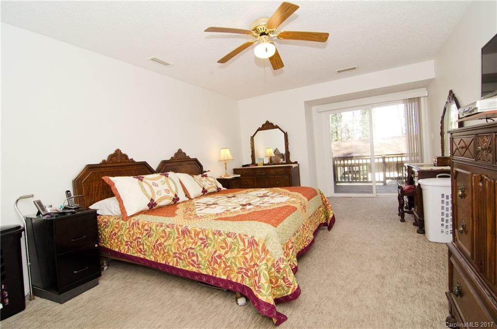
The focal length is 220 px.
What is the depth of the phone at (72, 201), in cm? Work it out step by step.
Edges: (69, 190), (69, 208)
Physical size across the view ~ 17.5 cm
Apparent size = 208 - 190 = 18 px
Depth = focal length * physical size / apparent size = 220 * 17.5 / 18 = 213.9 cm
